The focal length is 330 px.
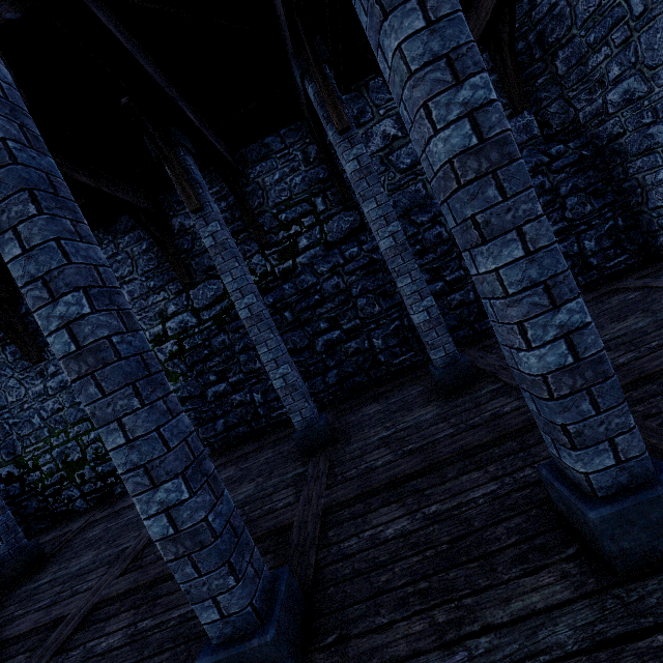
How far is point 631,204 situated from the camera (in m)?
6.54

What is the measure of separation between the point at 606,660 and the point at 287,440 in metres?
5.40

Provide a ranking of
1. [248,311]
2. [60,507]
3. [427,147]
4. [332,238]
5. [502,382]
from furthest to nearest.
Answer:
[60,507] > [332,238] > [248,311] > [502,382] > [427,147]

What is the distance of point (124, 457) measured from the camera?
1.96 meters

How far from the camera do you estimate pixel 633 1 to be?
5.04m

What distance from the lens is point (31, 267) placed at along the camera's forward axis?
188 cm

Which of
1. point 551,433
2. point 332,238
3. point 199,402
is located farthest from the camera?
point 199,402

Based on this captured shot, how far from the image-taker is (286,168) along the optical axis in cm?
739

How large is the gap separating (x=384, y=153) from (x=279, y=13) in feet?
10.9

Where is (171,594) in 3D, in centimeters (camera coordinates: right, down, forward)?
(-167, 274, 346)

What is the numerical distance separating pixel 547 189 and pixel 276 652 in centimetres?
817

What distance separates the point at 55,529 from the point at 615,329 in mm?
12088

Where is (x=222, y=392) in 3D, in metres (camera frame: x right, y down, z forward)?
(-2.58, 1.43, 7.83)

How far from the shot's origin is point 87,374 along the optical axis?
6.31 feet

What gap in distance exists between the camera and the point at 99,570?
15.7ft

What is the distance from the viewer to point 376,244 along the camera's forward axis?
23.1 ft

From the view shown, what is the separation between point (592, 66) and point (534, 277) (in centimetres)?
735

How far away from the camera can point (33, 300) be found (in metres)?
1.90

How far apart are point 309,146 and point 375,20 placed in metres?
6.16

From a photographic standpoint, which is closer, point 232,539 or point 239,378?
point 232,539

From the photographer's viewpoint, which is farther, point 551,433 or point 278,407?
point 278,407

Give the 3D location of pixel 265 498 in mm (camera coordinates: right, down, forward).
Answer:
(-898, 2283, 4523)
